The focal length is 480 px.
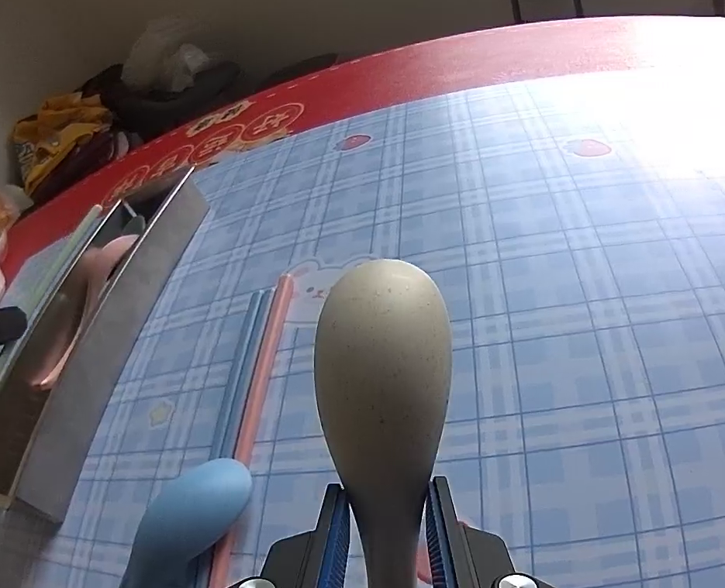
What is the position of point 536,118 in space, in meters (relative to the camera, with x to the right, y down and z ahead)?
(0.122, -0.132, 0.317)

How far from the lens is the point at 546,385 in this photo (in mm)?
170

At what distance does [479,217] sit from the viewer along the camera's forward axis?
253mm

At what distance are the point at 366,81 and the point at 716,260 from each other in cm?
40.1

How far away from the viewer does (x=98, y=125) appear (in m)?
0.93

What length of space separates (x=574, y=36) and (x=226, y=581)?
1.849 feet

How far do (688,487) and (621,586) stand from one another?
0.135ft

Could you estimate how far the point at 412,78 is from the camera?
1.472 feet

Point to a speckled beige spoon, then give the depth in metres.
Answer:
(384, 366), 0.097 metres

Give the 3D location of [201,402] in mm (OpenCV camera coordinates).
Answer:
(-81, 52, 228)

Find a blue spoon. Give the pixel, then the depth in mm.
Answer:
(190, 514), 164 mm

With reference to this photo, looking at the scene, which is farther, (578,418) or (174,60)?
(174,60)

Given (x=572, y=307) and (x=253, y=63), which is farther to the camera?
(x=253, y=63)

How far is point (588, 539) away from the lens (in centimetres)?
12.4

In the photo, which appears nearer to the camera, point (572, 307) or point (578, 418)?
point (578, 418)

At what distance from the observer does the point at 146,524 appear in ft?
0.55

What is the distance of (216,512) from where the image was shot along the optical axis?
16.6 cm

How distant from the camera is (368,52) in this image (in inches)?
46.73

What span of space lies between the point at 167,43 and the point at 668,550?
4.226 ft
